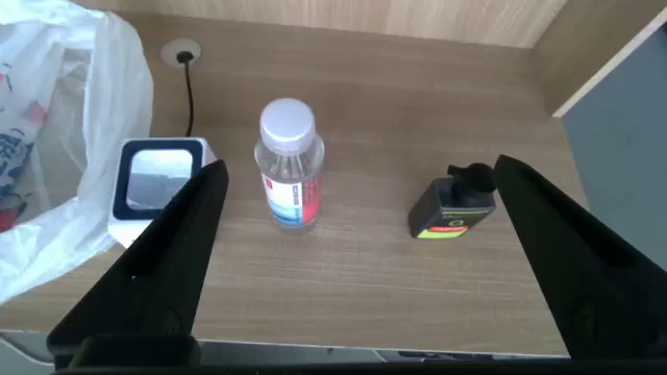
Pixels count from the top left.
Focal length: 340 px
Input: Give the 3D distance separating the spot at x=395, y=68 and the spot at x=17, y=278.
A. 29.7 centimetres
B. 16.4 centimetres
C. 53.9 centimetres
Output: C
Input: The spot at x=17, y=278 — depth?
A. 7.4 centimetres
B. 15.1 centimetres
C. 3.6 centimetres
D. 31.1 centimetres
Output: D
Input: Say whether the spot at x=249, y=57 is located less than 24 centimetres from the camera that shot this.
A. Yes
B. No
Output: B
